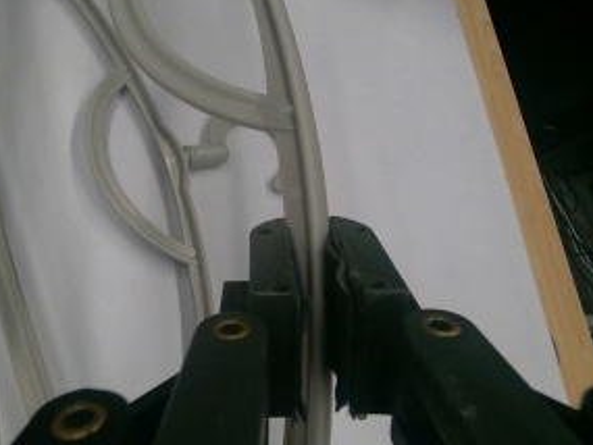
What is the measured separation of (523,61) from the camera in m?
1.503

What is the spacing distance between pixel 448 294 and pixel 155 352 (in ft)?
0.713

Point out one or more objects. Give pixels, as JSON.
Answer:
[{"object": "hanger", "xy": [306, 252]}]

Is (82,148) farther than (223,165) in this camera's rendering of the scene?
No

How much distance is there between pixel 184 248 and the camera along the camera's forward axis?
0.762ft

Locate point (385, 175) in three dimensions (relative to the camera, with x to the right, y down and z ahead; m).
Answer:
(0.067, -0.035, 0.348)

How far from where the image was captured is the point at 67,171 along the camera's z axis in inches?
8.78

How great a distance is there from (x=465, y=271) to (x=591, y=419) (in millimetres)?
313

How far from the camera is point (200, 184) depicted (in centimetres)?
26.1

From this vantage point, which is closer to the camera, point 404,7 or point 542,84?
point 404,7

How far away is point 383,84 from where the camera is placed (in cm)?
38.9

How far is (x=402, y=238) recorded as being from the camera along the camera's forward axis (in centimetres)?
33.4

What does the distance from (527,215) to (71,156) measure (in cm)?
42.3

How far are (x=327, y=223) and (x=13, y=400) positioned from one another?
16.5cm

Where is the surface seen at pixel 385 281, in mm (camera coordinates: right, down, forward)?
(16, 10, 81)

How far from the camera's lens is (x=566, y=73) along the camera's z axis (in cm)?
143.5

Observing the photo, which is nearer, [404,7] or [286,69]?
[286,69]

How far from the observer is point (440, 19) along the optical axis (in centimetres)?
47.9
